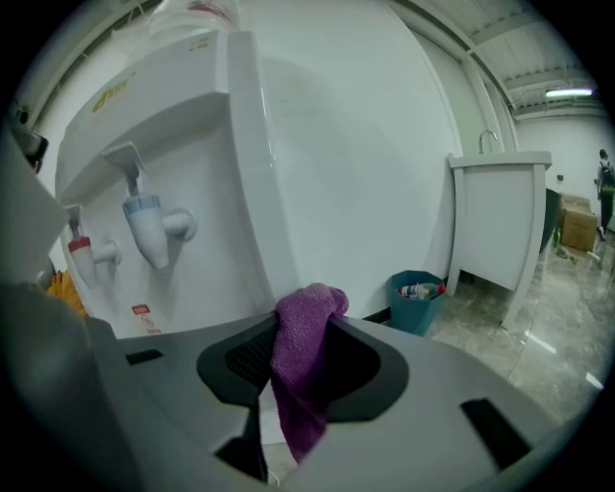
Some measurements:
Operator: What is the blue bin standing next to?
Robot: The blue bin is on the floor next to the white sink cabinet.
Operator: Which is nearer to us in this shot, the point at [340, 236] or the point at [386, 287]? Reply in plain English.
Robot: The point at [340, 236] is nearer the lens.
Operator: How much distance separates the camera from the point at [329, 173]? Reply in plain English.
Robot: I'd say 45.1 cm.
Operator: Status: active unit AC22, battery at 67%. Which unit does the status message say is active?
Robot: The status message says the active unit is AC22.
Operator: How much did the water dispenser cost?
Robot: Can't tell from a photo.
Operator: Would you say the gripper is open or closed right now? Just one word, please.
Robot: Closed
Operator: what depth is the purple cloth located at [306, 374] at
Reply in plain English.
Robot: Roughly 8.6 cm.
